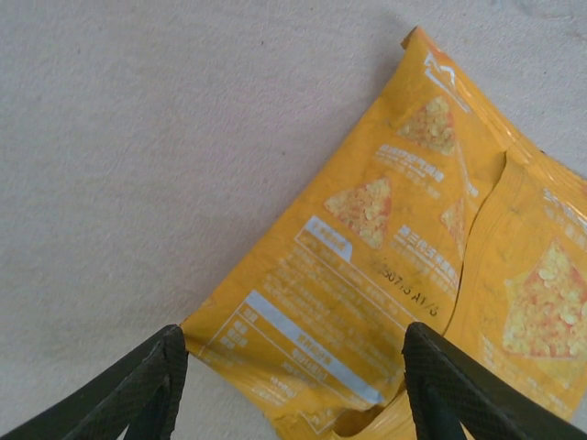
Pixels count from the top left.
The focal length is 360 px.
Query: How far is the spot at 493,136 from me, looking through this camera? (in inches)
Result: 5.1
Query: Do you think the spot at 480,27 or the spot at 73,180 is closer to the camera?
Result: spot at 73,180
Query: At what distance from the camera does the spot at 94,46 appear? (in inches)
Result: 4.4
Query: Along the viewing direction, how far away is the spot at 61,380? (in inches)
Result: 4.1
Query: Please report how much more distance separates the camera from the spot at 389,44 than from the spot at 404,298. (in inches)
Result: 1.2
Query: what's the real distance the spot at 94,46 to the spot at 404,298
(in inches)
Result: 4.9
